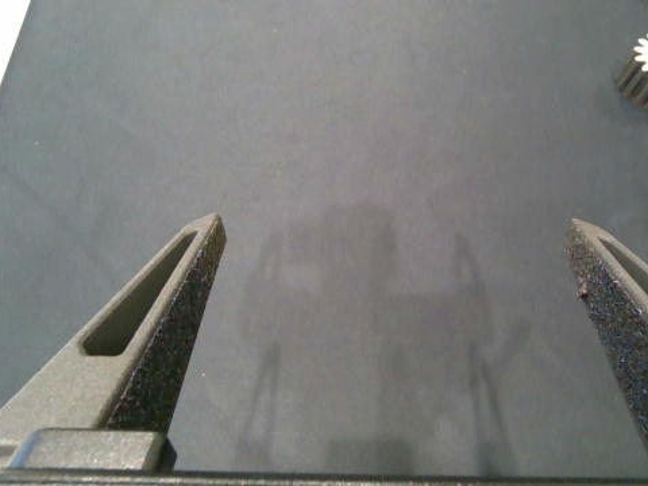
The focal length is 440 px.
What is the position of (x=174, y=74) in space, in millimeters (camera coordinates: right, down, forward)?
(-103, -117, 312)

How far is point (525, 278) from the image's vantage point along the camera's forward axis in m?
0.237

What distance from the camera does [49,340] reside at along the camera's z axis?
0.244 metres

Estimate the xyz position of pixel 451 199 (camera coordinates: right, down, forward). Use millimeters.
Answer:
(78, -27, 260)

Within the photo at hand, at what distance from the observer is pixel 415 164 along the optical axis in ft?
0.890

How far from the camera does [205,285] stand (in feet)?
0.374

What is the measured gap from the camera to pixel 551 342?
22.3 cm

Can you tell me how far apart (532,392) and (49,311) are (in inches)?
10.30

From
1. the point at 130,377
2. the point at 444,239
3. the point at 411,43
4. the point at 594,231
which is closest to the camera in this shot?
the point at 130,377

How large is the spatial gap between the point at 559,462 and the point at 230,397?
16.5 centimetres

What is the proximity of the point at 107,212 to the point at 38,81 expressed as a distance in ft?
0.406

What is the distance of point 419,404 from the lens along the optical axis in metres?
0.217

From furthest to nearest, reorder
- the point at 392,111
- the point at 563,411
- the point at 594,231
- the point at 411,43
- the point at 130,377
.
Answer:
1. the point at 411,43
2. the point at 392,111
3. the point at 563,411
4. the point at 594,231
5. the point at 130,377

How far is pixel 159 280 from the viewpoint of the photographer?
9.9 centimetres

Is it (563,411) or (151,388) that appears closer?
(151,388)

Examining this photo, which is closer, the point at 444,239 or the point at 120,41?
the point at 444,239

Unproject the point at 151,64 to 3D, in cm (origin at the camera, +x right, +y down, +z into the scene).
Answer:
(-12.0, -12.6, 31.8)

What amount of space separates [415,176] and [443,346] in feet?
0.342

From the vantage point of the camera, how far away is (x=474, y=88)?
291 millimetres

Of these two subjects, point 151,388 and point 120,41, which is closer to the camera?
point 151,388

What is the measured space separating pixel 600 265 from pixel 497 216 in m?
0.158

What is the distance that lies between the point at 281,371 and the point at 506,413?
116 millimetres

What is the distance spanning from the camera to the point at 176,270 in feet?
0.325
